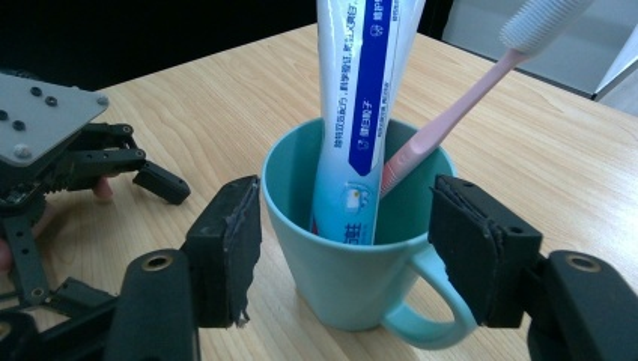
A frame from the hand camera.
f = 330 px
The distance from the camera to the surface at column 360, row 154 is 14 cm.
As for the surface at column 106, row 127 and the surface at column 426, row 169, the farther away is the surface at column 106, row 127.
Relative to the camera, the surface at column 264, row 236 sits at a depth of 24 cm.
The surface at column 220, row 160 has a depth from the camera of 31 cm.
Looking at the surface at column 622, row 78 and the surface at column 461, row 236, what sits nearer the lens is the surface at column 461, row 236.
